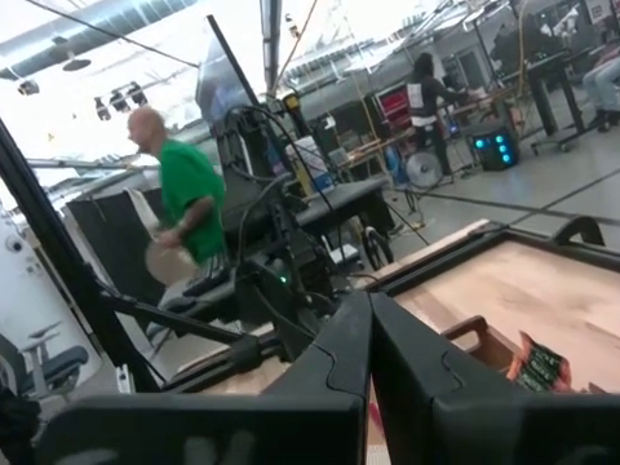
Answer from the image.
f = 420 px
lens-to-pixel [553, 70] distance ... 14ft
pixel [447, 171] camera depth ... 15ft
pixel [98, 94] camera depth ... 14ft
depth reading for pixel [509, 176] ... 14ft
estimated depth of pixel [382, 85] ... 15ft
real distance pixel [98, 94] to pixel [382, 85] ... 10ft
